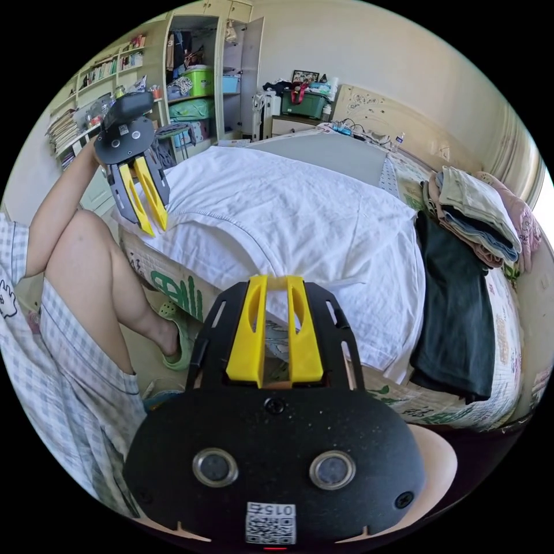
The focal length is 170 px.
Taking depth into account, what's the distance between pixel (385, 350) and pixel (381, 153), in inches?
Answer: Around 87.6 in, point to point.
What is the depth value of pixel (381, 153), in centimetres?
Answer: 134.9 cm or so.
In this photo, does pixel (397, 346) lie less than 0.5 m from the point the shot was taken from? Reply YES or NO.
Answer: YES
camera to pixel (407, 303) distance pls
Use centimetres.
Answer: It's roughly 27.3 cm from the lens.
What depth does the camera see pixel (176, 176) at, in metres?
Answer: 0.425 m from the camera.
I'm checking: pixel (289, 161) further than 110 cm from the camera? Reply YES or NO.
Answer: NO
